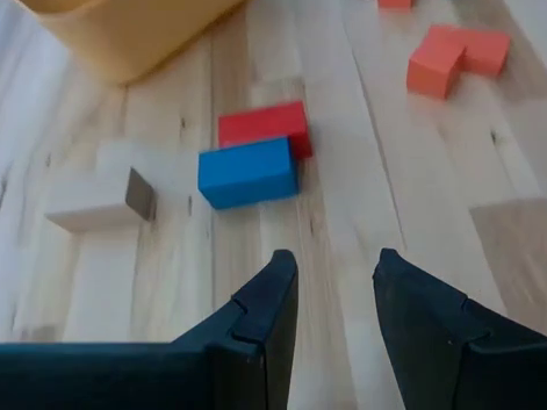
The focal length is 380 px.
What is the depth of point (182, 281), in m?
0.239
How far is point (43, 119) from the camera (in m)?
0.336
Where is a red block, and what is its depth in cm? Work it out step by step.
Location: (263, 123)
Endpoints: (218, 144), (308, 129)
Size in the image = √((308 − 218)² + (144 − 129)²) = 91 px
True size ≈ 6.0 cm
Distance = focal length × true size ÷ size in the image = 380 × 6.0 ÷ 91 = 25.1 cm
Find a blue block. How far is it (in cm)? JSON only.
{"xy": [247, 172], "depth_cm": 23.5}
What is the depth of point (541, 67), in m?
0.272
